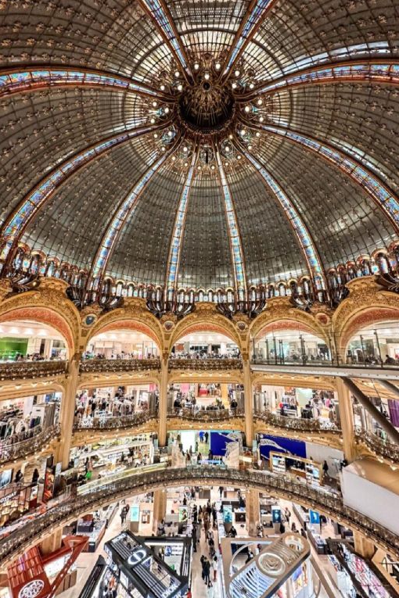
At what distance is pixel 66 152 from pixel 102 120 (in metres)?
3.44

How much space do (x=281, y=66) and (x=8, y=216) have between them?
20.8 m

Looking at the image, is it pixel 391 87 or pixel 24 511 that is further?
pixel 24 511

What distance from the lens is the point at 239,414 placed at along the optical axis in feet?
92.2

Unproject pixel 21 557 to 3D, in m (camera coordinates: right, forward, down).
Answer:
(-12.37, 19.67, 18.00)

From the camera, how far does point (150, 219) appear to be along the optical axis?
28.5m

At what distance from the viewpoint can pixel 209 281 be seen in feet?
103

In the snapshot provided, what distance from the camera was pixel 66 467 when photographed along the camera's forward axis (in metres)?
22.9

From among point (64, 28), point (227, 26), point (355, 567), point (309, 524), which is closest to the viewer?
point (64, 28)

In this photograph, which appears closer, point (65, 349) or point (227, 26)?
point (227, 26)

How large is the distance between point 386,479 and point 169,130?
29407 mm

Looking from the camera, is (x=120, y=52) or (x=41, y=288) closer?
(x=120, y=52)

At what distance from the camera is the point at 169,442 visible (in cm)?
2733

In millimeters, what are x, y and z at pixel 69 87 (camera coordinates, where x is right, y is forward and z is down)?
(-7375, 15982, -12010)

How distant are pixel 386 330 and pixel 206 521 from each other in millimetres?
22875

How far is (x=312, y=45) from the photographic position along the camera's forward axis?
15415mm

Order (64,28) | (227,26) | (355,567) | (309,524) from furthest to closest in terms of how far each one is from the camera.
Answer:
(309,524)
(355,567)
(227,26)
(64,28)

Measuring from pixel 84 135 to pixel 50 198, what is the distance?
541 centimetres

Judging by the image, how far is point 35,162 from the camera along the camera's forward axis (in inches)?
753

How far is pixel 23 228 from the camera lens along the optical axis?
21118mm

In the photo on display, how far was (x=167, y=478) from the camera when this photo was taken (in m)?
23.7

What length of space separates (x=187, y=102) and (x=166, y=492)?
1328 inches

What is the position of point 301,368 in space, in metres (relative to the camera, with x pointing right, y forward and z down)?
(7.47, 20.68, 5.09)
